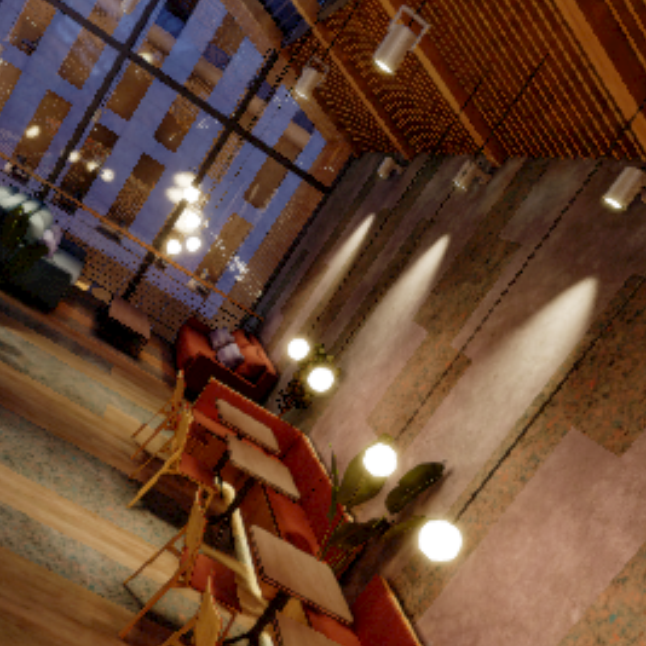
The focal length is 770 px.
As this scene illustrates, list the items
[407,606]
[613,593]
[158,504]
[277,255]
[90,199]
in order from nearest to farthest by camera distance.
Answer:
[613,593] < [407,606] < [158,504] < [277,255] < [90,199]

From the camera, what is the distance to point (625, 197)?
545cm

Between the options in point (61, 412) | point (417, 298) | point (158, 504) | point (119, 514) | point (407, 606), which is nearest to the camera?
point (407, 606)

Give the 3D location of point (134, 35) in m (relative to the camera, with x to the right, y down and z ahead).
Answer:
(-2.99, -4.41, 12.15)

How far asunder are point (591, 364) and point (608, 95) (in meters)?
1.93

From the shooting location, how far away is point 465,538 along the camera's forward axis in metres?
5.05

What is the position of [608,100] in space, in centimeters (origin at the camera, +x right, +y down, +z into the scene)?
(190, -148, 576)

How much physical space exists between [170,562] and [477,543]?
216cm

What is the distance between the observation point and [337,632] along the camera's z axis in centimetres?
503

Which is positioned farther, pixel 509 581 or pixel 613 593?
pixel 509 581

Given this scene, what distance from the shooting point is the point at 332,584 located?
4.81 meters

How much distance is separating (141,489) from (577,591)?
10.6 feet

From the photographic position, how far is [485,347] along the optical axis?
6249 mm

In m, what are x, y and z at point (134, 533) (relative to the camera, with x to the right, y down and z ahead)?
(-1.40, 1.57, 5.47)

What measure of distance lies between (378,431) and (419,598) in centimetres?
204

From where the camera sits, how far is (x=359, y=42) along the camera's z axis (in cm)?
934

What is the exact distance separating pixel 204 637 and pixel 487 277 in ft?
14.3

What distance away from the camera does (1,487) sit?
484 centimetres

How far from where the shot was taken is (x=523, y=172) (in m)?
7.48

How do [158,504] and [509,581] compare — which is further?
[158,504]

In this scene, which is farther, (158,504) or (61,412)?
(61,412)

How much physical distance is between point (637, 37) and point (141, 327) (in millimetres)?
7053

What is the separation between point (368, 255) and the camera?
389 inches
